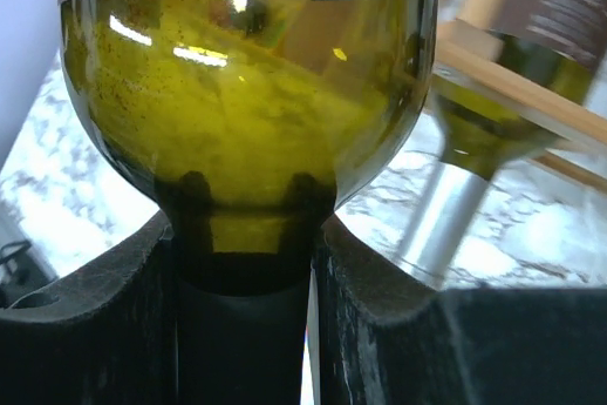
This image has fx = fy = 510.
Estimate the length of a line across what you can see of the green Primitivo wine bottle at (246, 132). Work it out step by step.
Physical size ≈ 6.2 cm
Edges: (88, 132), (408, 132)
Size in pixels = 408 − 88 = 320 px
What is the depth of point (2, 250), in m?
0.722
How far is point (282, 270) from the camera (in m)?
0.101
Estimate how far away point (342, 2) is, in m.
0.086
